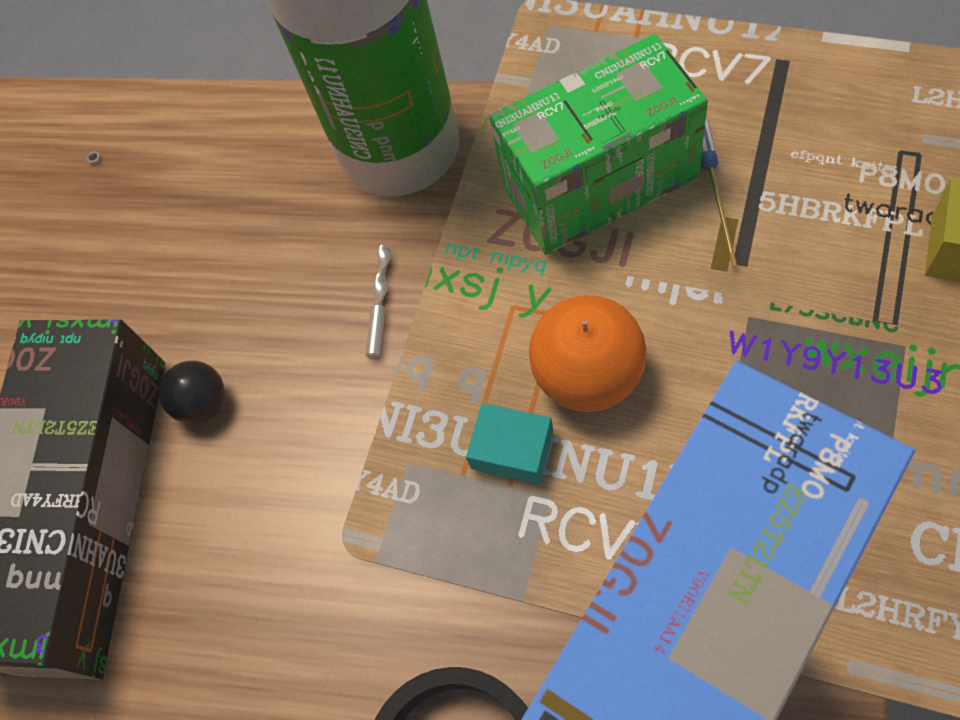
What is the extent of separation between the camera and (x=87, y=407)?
0.584 meters

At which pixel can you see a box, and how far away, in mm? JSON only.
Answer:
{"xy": [70, 489], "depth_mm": 564}

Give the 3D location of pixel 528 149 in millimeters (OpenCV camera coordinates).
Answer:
(29, -124, 595)

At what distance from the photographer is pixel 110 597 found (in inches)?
23.32

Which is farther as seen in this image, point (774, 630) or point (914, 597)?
point (914, 597)

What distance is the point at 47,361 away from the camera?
600 mm

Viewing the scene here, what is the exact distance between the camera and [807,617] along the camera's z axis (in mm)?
266

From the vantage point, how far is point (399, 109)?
61.6cm

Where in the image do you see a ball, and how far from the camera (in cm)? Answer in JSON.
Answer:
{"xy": [191, 392], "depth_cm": 61.2}

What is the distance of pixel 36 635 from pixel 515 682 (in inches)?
10.10

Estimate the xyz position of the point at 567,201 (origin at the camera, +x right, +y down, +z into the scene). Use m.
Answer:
(0.053, -0.097, 0.614)

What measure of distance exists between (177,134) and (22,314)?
0.559ft

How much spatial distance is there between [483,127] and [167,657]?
1.317ft

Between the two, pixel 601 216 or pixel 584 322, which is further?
pixel 601 216

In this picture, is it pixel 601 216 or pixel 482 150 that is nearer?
pixel 601 216

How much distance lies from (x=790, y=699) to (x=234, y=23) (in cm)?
165.4

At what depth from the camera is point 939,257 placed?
0.595m

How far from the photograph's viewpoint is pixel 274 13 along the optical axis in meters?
0.561

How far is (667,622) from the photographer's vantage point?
0.888ft
